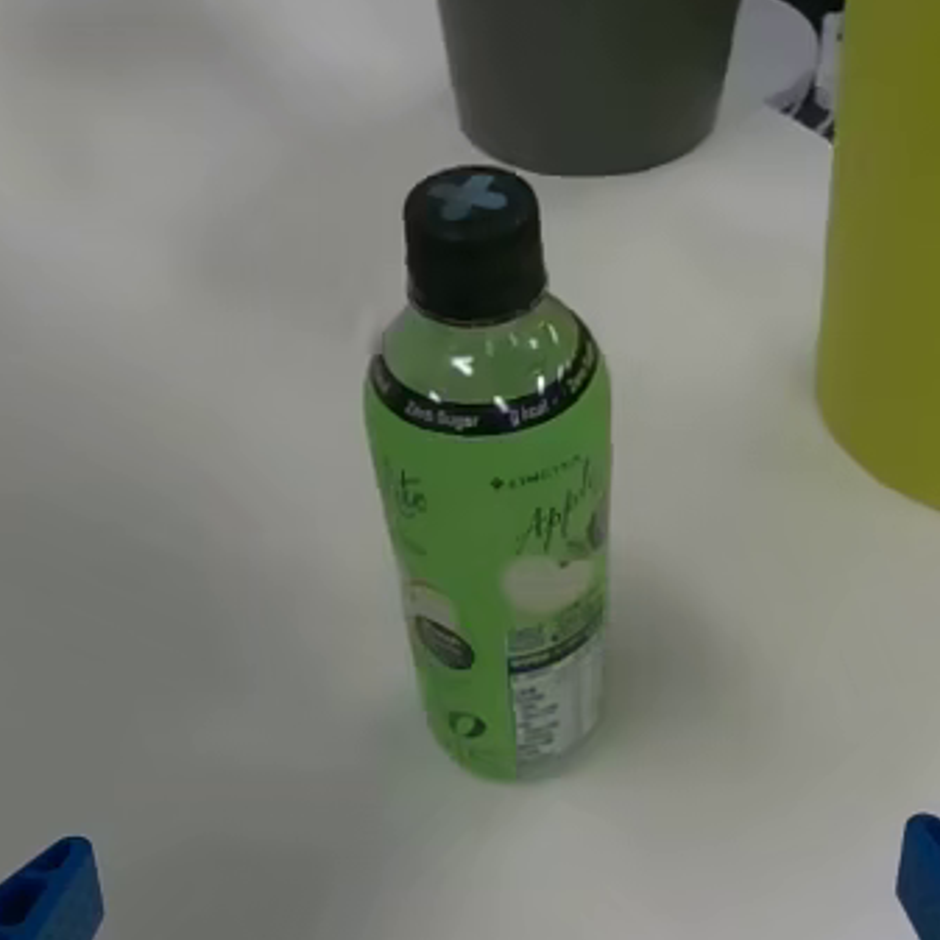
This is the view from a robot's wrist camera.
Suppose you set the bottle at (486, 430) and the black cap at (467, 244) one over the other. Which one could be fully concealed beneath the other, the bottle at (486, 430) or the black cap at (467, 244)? the black cap
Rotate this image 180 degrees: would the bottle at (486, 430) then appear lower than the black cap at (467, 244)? no
